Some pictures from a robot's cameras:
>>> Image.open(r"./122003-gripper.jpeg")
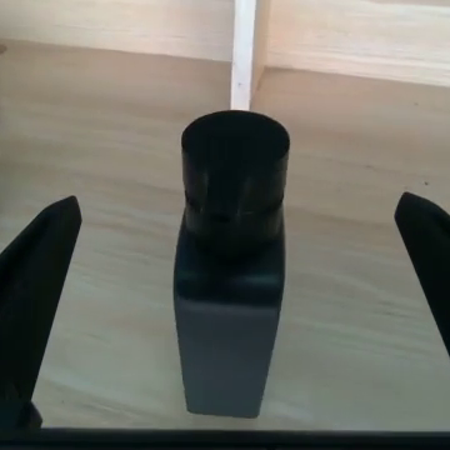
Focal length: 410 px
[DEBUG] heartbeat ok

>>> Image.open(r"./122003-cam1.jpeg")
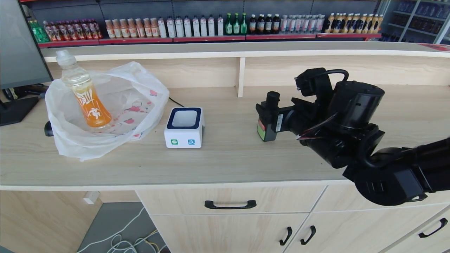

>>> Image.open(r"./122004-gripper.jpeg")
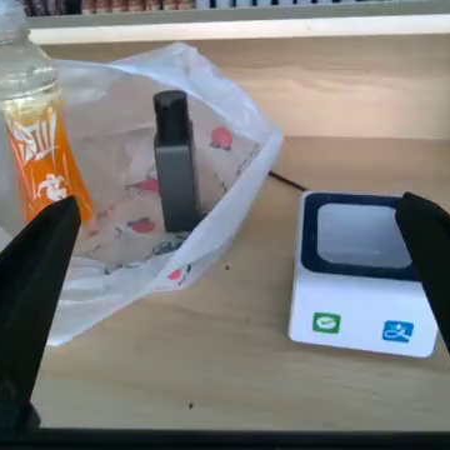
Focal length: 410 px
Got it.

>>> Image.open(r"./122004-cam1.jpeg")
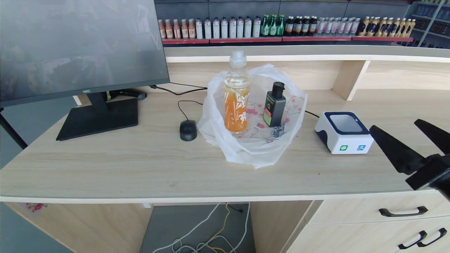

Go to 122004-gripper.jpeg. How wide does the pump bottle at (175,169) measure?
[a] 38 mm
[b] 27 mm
a
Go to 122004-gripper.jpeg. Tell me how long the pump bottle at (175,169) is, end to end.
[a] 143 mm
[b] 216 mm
a
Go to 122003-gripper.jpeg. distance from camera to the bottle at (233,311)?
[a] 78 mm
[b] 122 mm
b
